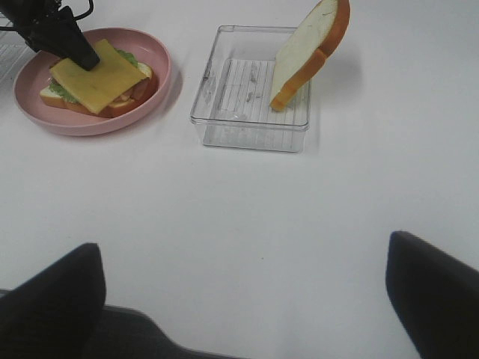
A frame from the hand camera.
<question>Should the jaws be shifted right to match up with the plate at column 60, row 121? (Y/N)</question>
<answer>N</answer>
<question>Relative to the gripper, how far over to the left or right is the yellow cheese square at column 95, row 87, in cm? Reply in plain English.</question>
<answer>Measured sideways from the fingers, the position of the yellow cheese square at column 95, row 87 is 17.0cm to the left.</answer>
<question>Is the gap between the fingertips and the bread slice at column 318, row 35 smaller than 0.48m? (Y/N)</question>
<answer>Y</answer>
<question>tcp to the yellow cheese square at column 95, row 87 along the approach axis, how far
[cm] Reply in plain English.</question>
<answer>Counting only the direction the gripper points, the yellow cheese square at column 95, row 87 is ahead of the jaw tips by 37.0cm.</answer>
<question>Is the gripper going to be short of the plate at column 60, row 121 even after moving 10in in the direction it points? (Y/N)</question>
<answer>Y</answer>
